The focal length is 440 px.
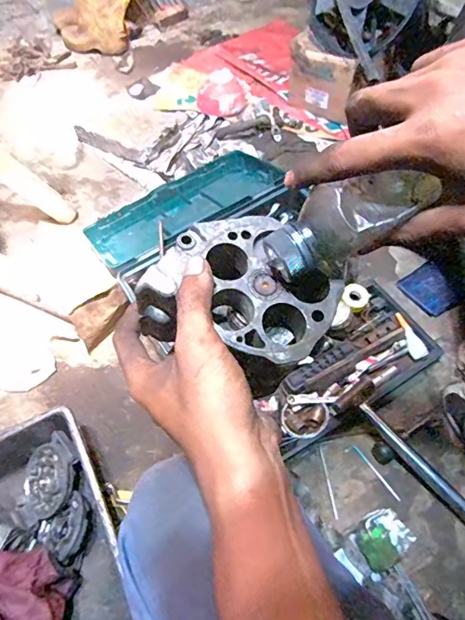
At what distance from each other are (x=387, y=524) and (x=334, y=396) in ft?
0.719

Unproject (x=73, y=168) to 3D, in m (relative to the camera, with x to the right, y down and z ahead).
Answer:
(-0.444, -0.396, 1.214)

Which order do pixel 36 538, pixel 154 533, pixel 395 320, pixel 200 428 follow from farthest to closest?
pixel 395 320 > pixel 36 538 > pixel 154 533 > pixel 200 428

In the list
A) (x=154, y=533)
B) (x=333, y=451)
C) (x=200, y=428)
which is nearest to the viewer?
(x=200, y=428)

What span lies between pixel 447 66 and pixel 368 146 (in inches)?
2.05

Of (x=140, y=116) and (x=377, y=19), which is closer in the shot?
(x=377, y=19)

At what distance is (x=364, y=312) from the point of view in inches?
34.93

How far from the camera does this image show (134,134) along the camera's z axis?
1.188 m

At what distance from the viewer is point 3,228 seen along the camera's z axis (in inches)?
42.47

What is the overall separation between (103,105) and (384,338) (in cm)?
108.9

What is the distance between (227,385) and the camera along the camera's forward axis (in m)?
0.239

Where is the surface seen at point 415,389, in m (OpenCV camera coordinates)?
(0.341, 0.147, 0.824)

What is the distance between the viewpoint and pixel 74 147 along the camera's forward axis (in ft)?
4.108

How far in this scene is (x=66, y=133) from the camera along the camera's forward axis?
1.301 metres

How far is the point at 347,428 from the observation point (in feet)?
2.549

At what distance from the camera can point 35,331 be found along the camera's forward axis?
35.77 inches

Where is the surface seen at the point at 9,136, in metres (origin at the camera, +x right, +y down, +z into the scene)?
(-0.682, -0.530, 1.322)

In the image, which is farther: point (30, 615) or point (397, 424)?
point (397, 424)

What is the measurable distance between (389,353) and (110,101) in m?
1.123

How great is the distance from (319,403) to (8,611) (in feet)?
1.811

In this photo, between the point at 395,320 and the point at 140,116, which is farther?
the point at 140,116

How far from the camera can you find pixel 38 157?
1.260 metres

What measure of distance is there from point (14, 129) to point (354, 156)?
1410 millimetres
